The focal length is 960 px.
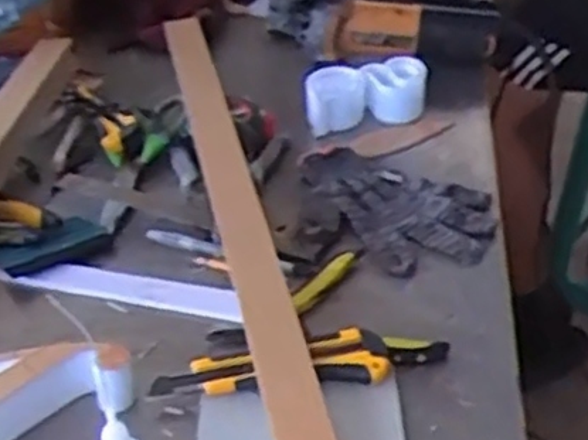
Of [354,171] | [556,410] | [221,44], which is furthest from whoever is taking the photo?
[556,410]

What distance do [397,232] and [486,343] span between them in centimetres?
14.2

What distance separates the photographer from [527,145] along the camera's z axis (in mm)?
1457

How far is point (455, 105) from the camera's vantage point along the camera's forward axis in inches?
43.31

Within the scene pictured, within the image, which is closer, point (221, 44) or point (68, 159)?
point (68, 159)

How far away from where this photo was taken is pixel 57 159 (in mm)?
936

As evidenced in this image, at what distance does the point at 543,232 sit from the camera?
156.9 cm

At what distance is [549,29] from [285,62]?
49.0 centimetres

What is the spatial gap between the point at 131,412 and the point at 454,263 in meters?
0.30

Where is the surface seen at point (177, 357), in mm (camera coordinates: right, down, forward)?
(-87, 103, 713)

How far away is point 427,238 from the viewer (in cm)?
82.6

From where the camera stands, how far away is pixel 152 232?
80.8 cm

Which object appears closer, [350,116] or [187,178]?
[187,178]

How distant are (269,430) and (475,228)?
29.9 centimetres

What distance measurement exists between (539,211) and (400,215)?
2.481 feet

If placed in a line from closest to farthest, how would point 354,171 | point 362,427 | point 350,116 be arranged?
point 362,427 → point 354,171 → point 350,116

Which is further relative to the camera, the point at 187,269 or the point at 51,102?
the point at 51,102

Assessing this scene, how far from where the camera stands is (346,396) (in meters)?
0.66

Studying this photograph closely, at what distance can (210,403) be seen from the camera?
2.152ft

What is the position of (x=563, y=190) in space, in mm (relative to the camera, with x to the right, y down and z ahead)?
(432, -47, 1572)

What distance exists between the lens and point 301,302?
748mm

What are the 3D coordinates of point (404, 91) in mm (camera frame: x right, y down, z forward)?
(113, -132, 1003)

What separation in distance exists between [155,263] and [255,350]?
14.1 centimetres
